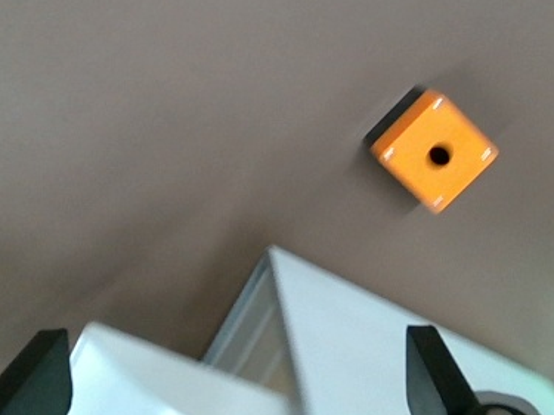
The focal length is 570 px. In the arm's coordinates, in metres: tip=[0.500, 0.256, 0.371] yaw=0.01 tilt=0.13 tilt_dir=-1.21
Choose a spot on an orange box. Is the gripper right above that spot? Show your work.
Orange box: pixel (435, 152)
Going straight down, the gripper lands at: (241, 99)
Gap right in the picture ~ 0.168 m
Gap up in the picture ~ -0.040 m
Picture right, in the arm's axes = (cos(yaw), sin(yaw)) = (cos(0.01), sin(0.01)) = (1.000, 0.010)
Picture up, in the arm's axes = (-sin(yaw), cos(yaw)) = (-0.010, 1.000)
Move = gap right * picture right + gap up * picture up = 0.168 * (1.000, 0.010) + (-0.040) * (-0.010, 1.000) = (0.168, -0.038) m
New position = tip + move = (0.500, 0.256) + (0.168, -0.038) = (0.668, 0.218) m
Distance to move = sqrt(0.168**2 + (-0.038)**2) = 0.172 m
Lined up (within 0.02 m)? 0.172 >= 0.02, so no
